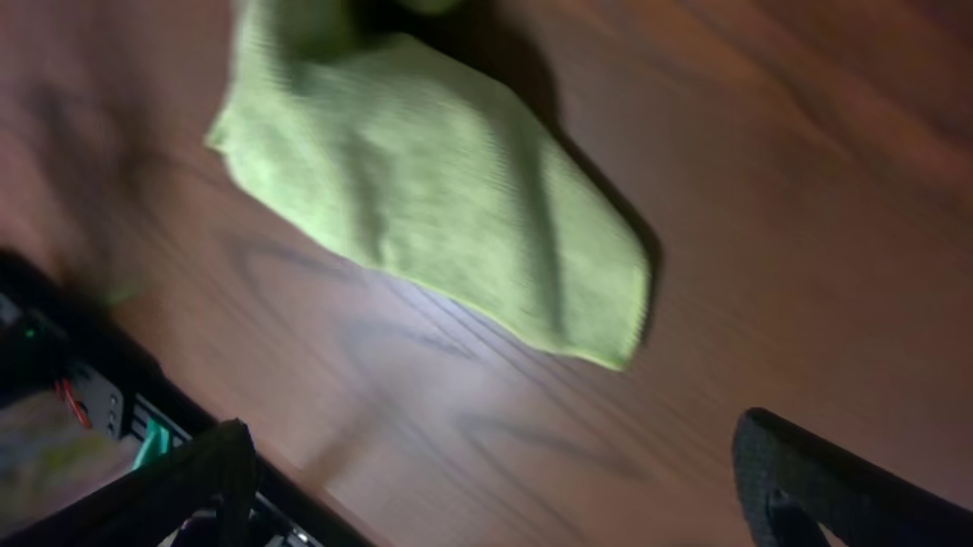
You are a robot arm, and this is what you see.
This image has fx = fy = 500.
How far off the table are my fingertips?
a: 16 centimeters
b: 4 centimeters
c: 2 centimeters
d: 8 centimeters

a: 16 centimeters

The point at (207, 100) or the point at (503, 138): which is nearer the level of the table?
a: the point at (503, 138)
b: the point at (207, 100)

b: the point at (207, 100)

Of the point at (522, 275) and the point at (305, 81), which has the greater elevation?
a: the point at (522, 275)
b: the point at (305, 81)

b: the point at (305, 81)

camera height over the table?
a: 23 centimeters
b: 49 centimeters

a: 23 centimeters

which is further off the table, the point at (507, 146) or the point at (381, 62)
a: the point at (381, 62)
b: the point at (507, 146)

a: the point at (381, 62)

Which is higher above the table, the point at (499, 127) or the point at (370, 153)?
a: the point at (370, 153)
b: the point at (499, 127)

a: the point at (370, 153)

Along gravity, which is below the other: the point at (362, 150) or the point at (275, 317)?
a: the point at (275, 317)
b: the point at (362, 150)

a: the point at (275, 317)

